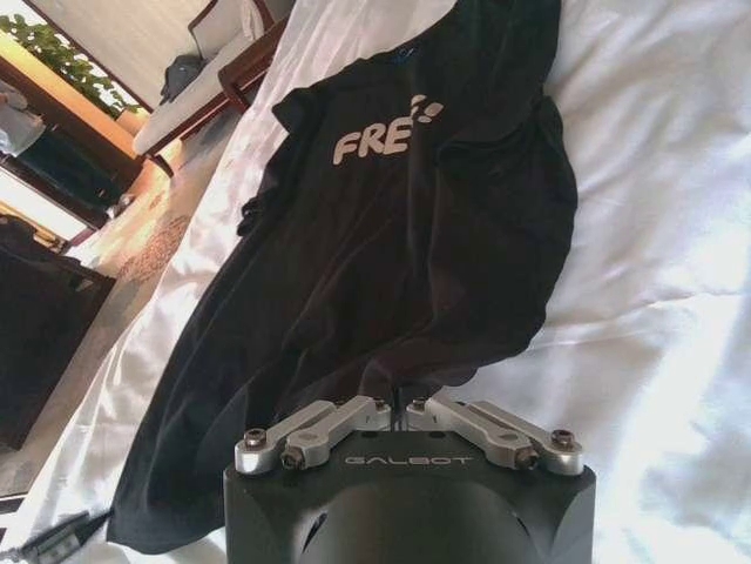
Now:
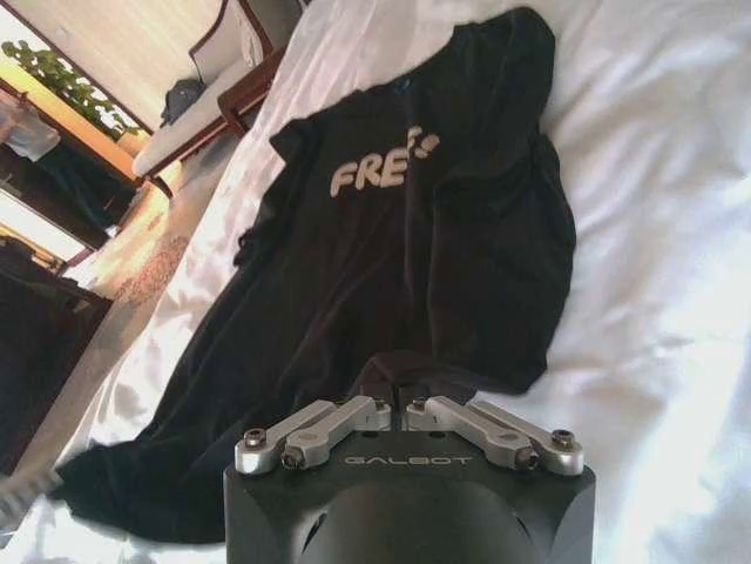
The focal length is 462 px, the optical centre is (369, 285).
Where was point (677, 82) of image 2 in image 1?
[684, 42]
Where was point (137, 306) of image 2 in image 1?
[140, 284]
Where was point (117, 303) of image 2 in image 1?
[120, 282]
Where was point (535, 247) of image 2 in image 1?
[537, 208]
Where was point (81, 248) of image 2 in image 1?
[83, 228]
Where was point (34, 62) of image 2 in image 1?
[30, 38]
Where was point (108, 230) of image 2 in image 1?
[109, 211]
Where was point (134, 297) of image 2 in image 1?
[137, 276]
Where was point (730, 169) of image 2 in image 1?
[732, 127]
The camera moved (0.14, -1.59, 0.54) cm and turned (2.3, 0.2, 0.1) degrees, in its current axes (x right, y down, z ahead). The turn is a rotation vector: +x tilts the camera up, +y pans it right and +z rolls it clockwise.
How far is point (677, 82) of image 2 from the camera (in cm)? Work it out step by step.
Same point in image 1: (684, 42)
Lens distortion: small
With the camera's turn undone = (684, 42) rotated by (-2.3, -0.2, -0.1) degrees = (675, 65)
Disparity in y = 65 − 82 = -17 px
Pixels from centre = 65 − 285 = -220 px
Depth = (focal length × move down − pixels from centre × move ahead) / disparity = (462 × (-1.59) − (-220) × 0.54) / (-17) = (-734.58 − (-118.8)) / (-17) = -615.78 / (-17) = 36.2 cm
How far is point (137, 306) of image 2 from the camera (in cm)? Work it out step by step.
Same point in image 1: (140, 284)
Lens distortion: small
With the camera's turn undone = (140, 284) rotated by (-2.3, -0.2, -0.1) degrees = (138, 303)
Disparity in y = 303 − 306 = -3 px, too small to triangulate
Estimated depth ≈ 275.6 cm
